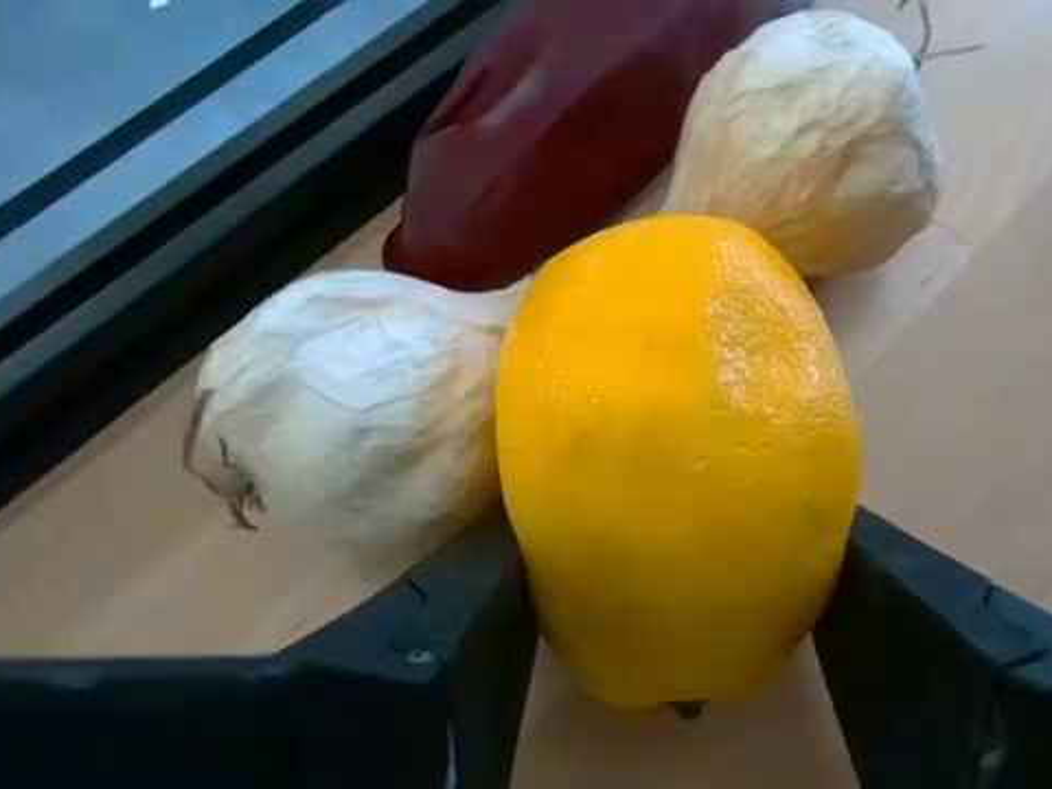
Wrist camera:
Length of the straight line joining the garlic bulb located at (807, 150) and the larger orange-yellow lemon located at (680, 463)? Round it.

About 0.06 m.

